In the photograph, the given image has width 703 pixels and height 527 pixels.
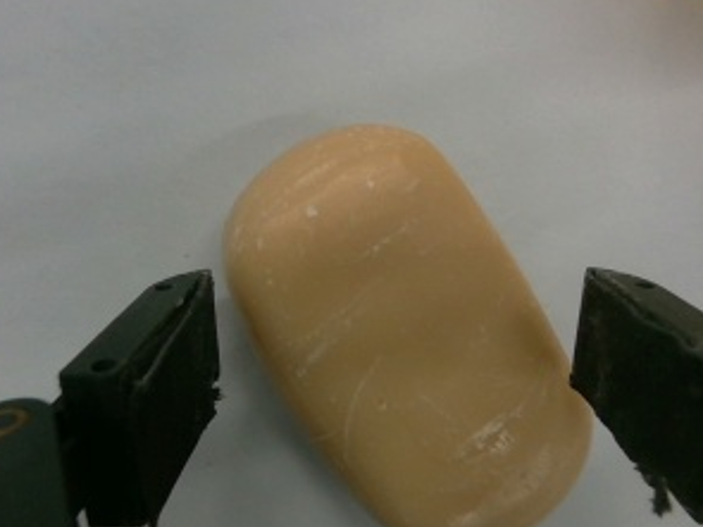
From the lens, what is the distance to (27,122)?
11.5 cm

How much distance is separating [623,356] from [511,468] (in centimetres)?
3.2

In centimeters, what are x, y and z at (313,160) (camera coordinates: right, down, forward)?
(-0.7, -2.0, 10.2)

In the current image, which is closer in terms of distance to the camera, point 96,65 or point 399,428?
point 399,428

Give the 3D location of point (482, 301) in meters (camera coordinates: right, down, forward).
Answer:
(0.024, 0.007, 0.096)

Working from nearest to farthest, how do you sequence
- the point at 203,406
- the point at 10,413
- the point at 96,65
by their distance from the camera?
the point at 10,413 < the point at 203,406 < the point at 96,65

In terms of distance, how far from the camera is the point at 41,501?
0.050 meters

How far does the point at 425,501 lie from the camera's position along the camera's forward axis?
0.344ft

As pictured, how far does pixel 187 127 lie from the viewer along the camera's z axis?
0.121 meters

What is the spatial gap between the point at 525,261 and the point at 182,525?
0.105 meters

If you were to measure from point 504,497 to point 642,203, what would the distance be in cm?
8.9

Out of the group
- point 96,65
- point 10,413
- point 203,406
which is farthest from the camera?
point 96,65

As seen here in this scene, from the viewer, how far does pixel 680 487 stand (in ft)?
0.228

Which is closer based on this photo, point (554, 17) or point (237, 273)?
point (237, 273)

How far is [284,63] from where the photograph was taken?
0.125 m

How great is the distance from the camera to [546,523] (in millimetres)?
134

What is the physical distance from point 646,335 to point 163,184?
0.102 metres

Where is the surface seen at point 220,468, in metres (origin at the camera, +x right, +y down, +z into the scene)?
(-0.030, 0.048, 0.120)

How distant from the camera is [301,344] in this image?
102 millimetres

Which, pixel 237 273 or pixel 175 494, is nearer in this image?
pixel 237 273

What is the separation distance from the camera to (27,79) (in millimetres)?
115

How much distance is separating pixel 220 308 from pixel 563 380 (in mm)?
73

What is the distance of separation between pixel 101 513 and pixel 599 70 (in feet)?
0.492
